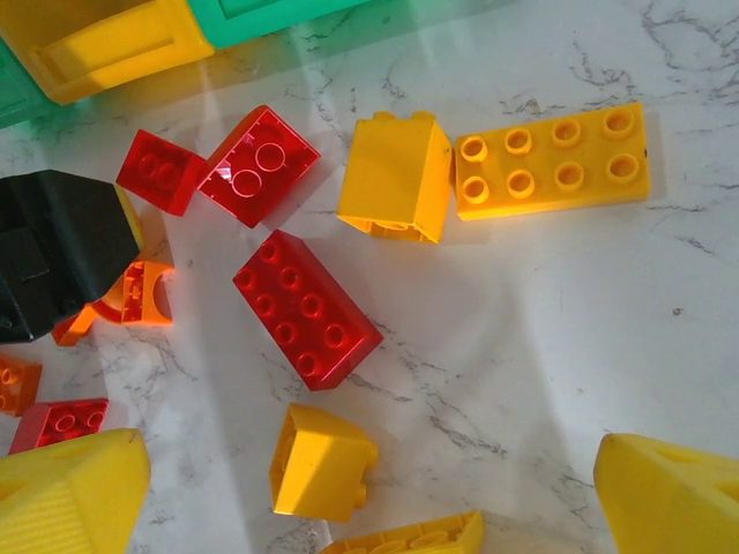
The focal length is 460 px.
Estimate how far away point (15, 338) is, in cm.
18.1
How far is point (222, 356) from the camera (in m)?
0.222
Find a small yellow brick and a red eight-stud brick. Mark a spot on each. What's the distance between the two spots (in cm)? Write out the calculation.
Small yellow brick: pixel (323, 462), depth ≈ 16.4 cm
Red eight-stud brick: pixel (306, 308), depth ≈ 18.0 cm
Gap in the image plane ≈ 5.5 cm
Depth gap = 18.0 - 16.4 = 1.6 cm
Straight-line distance = √(gap in the image plane² + depth gap²) = √(5.5² + 1.6²) = 5.7 cm
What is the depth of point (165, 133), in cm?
26.4
